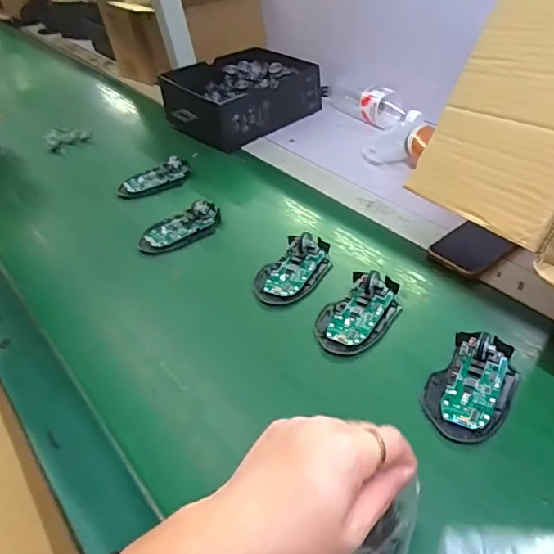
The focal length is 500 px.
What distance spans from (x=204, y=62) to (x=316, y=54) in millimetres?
217

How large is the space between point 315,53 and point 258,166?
32.0 centimetres

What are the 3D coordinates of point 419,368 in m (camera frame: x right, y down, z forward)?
(0.141, 0.090, 0.477)

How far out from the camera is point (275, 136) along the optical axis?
899 millimetres

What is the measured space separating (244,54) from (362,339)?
0.701 metres

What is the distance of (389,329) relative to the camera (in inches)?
20.45

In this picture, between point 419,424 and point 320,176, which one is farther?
point 320,176

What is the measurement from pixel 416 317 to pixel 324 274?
128 mm

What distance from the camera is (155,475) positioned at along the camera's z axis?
0.457 m

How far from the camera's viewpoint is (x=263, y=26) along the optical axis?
41.81 inches

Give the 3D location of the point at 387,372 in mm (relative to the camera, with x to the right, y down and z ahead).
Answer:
(111, 95, 487)

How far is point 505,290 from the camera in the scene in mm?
536

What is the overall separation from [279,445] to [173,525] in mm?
70

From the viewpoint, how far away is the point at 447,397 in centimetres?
44.1

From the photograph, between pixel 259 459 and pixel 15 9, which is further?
pixel 15 9

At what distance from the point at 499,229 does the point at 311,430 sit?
233 millimetres

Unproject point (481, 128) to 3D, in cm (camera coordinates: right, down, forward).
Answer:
(19.3, -13.9, 44.2)

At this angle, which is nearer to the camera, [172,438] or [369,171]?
[172,438]

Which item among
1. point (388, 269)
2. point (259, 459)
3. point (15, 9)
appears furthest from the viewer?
point (15, 9)

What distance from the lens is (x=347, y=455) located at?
28.8 cm

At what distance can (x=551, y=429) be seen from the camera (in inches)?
16.50

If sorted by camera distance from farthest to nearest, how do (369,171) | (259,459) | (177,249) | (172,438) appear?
(369,171) → (177,249) → (172,438) → (259,459)

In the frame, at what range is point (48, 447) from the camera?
479mm
